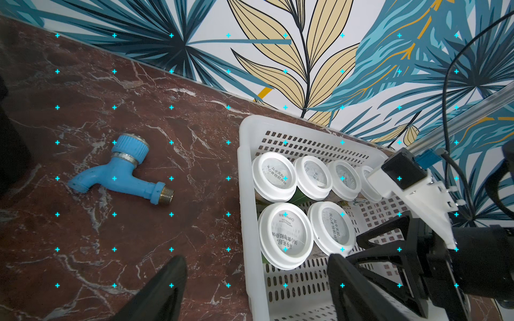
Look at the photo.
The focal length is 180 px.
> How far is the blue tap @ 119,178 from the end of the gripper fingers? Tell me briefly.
The fingertips are 8.3in from the blue tap @ 119,178.
